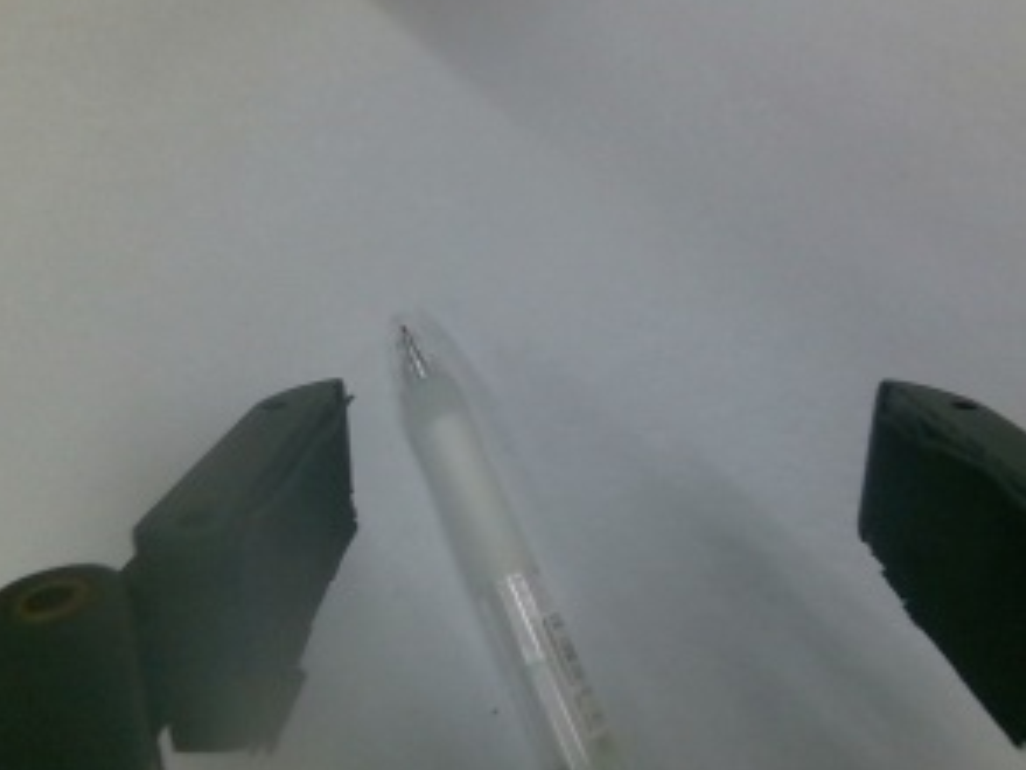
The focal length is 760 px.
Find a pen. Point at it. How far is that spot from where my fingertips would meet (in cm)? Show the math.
Where the fingertips would meet: at (598, 421), depth ~ 11.2 cm
Pen: at (569, 729), depth ~ 12.7 cm
Forward = object depth - fingertip depth = 12.7 - 11.2 = 1.5 cm
Right of the fingertips ~ -0.4 cm
Down from the fingertips ~ 5.2 cm
Total distance = sqrt(forward**2 + right**2 + down**2) = sqrt(1.5**2 + (-0.4)**2 + 5.2**2) = 5.4 cm
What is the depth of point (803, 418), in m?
0.143
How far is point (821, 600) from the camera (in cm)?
13.1
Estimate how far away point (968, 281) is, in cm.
15.0
